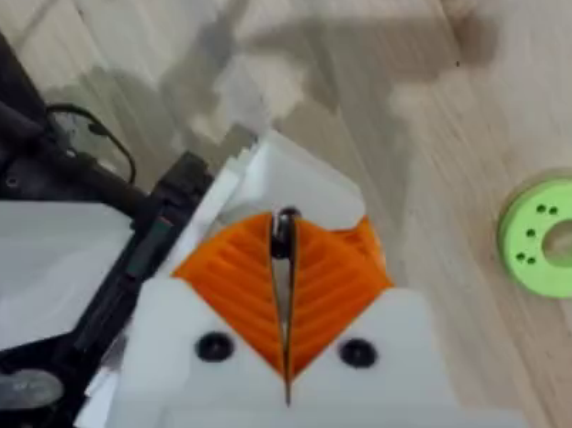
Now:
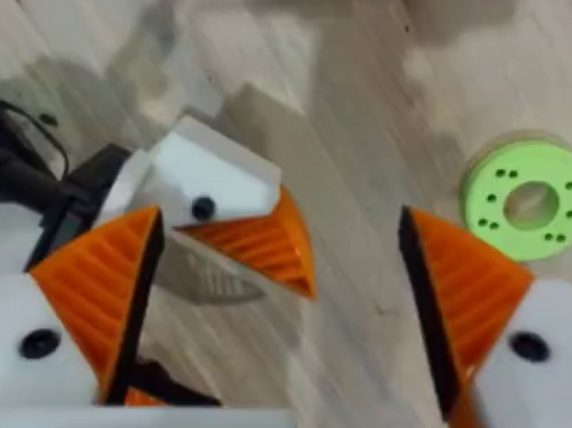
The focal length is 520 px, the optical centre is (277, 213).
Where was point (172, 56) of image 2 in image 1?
[225, 74]
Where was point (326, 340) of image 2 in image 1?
hidden
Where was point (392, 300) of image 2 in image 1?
hidden
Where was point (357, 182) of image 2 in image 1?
[397, 209]
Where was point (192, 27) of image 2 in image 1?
[249, 48]
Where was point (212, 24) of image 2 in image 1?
[269, 47]
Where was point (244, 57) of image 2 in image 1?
[296, 80]
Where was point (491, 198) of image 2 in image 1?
[530, 233]
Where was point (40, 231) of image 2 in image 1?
[130, 233]
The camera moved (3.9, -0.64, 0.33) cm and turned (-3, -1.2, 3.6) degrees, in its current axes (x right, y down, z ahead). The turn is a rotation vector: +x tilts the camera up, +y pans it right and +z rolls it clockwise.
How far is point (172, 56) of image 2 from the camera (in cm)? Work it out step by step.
In image 1: (225, 74)
Lens distortion: small
Without the rotation = (225, 74) rotated by (3, 1.2, -3.6) degrees = (226, 48)
Shift in x = 226 - 172 = 54 px
Pixels from centre = 226 - 277 = -51 px
Depth = (focal length * move right - pixels from centre * move ahead) / shift = (520 * 3.9 - (-51) * 0.33) / 54 = (2028 - (-16.83)) / 54 = 2044.83 / 54 = 37.9 cm
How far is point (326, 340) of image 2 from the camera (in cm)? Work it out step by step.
In image 1: hidden, so can't triangulate
Depth by eye: about 44.0 cm
